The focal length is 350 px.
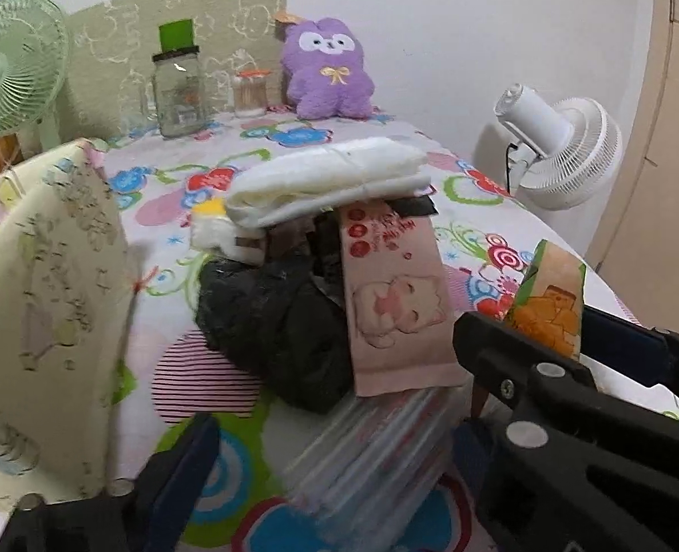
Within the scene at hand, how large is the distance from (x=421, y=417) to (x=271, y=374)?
0.209ft

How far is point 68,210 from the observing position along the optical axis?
116mm

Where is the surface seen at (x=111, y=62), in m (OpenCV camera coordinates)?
(-0.405, -0.409, 0.455)

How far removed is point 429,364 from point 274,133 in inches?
16.33

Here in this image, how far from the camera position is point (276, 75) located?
1.898 ft

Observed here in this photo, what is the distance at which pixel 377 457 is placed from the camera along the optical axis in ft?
0.399

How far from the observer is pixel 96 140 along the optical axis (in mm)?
476

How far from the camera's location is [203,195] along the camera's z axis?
29.5 centimetres

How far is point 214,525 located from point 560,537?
0.116 m

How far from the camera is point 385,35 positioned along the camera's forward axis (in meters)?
0.575

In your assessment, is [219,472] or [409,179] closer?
[219,472]

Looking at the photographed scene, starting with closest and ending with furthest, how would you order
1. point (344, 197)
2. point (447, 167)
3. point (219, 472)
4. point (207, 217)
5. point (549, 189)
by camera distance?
point (219, 472), point (344, 197), point (207, 217), point (447, 167), point (549, 189)

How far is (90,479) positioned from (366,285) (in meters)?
0.132

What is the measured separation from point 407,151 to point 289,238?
75mm

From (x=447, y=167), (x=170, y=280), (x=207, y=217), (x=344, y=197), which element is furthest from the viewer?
(x=447, y=167)

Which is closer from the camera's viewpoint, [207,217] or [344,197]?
[344,197]

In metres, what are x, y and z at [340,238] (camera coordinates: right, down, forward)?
(0.000, -0.016, 0.155)

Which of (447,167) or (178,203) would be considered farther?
(447,167)

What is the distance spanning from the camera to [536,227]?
10.74 inches

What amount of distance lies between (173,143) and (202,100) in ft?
0.276

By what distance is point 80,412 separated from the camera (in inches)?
3.86

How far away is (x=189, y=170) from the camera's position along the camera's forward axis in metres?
0.351

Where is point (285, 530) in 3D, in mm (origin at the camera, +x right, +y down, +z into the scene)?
(-19, 88, 98)
